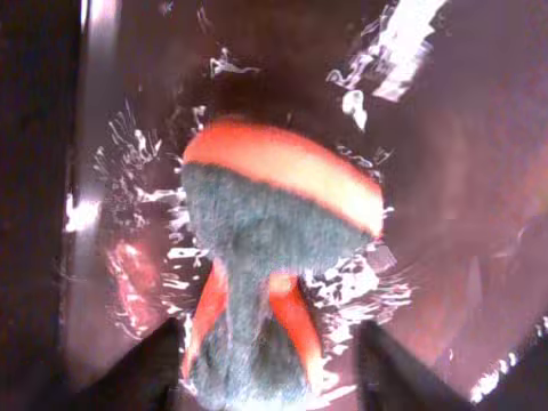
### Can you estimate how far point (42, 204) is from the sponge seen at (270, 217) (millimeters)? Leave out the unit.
76

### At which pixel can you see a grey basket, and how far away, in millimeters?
can't see any grey basket

